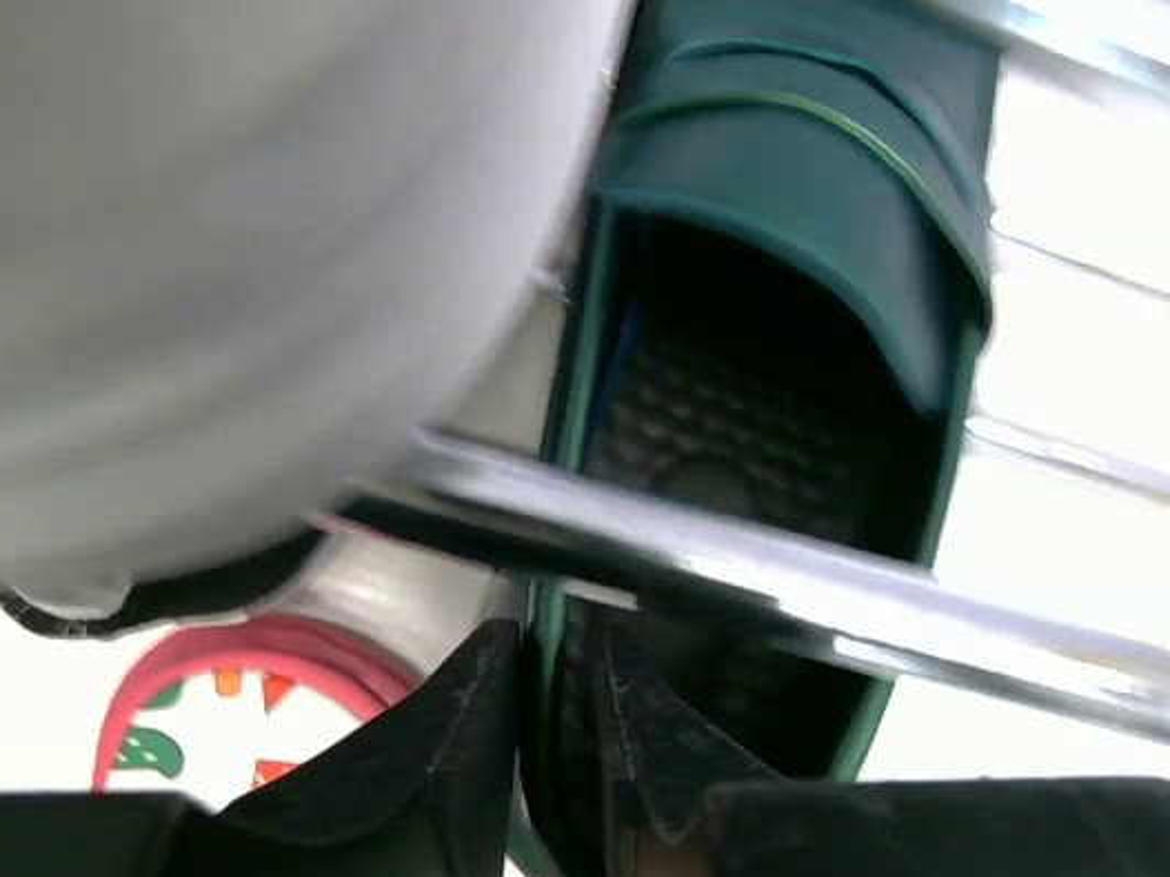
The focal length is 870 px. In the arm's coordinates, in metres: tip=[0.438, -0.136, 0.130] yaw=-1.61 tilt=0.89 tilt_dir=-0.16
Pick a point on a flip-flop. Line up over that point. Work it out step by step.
Flip-flop: at (778, 300)
Spot straight below the gripper: (556, 639)
Error right in the picture ≈ 0.049 m
Error up in the picture ≈ 0.067 m
Picture right, in the arm's axes = (cos(yaw), sin(yaw)) = (cos(-1.61), sin(-1.61)) = (-0.039, -0.999)
Picture up, in the arm's axes = (-sin(yaw), cos(yaw)) = (0.999, -0.039)
Move = error right * picture right + error up * picture up = 0.049 * (-0.039, -0.999) + 0.067 * (0.999, -0.039) = (0.065, -0.052) m
Target = tip + move = (0.438, -0.136) + (0.065, -0.052) = (0.503, -0.188) m
Distance to move = sqrt(0.065^2 + (-0.052)^2) = 0.083 m
Lined up already (within 0.02 m)? 0.083 >= 0.02, so no
